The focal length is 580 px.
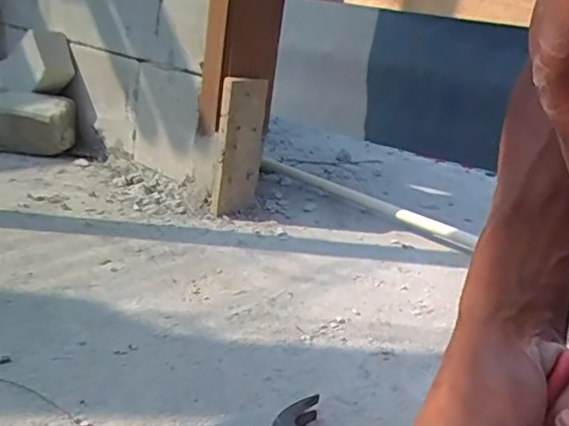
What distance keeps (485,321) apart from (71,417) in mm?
362

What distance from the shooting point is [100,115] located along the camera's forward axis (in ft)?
3.703

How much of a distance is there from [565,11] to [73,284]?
615 mm

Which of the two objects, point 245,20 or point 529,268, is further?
point 245,20

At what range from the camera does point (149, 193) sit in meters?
1.005

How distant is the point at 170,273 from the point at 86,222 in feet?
0.664

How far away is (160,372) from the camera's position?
55.6 cm

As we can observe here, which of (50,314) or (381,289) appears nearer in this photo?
(50,314)

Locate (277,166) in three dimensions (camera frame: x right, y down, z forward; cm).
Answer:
(-1.4, -9.7, 119.9)

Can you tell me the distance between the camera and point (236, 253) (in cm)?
83.9

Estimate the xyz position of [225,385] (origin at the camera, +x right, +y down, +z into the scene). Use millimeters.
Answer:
(-56, 166, 552)

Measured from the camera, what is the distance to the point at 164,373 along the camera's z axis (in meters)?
0.556

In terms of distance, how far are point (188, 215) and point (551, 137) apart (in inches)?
26.65

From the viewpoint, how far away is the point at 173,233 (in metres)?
0.875

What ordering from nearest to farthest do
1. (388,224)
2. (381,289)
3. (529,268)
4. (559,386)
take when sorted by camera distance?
(559,386) → (529,268) → (381,289) → (388,224)

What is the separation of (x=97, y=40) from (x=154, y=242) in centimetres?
53.7

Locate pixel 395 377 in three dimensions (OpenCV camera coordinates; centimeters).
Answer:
(11.7, 17.4, 60.9)

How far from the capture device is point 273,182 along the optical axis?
1.142 meters

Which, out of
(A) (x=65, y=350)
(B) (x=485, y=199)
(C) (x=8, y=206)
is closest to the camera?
(A) (x=65, y=350)

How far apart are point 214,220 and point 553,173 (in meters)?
0.665

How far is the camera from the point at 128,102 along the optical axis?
1.068 meters

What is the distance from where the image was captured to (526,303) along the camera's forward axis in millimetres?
289
